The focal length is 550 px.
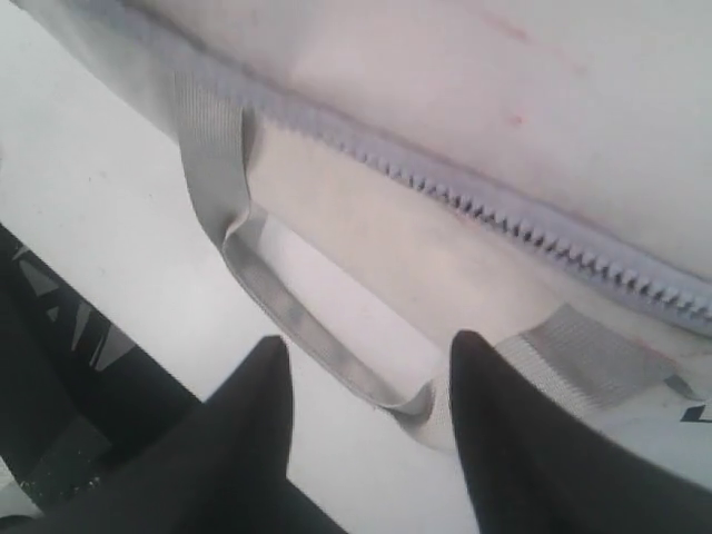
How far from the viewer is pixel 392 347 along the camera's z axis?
28.4 centimetres

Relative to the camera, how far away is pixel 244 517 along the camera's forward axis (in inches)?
3.20

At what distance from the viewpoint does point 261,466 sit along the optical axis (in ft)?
0.308

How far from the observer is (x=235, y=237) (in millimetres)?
307

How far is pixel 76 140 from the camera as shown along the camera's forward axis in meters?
0.355

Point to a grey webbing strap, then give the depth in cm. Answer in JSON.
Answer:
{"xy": [278, 302], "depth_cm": 30.4}

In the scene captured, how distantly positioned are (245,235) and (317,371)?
85 mm

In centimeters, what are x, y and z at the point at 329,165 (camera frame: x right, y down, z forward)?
(-1.2, -3.8, 27.0)

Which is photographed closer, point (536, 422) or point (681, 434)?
point (536, 422)

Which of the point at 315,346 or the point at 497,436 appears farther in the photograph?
the point at 315,346

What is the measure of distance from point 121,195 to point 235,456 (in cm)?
30.2

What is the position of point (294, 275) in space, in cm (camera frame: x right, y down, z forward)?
(-3.3, 1.8, 30.2)

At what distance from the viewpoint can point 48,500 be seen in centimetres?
44.7

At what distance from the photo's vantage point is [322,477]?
0.302 meters

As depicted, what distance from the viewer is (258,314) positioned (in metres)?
0.313

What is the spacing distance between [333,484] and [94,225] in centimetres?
21.7

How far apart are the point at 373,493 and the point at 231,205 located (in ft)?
0.563

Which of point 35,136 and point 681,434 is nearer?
point 681,434
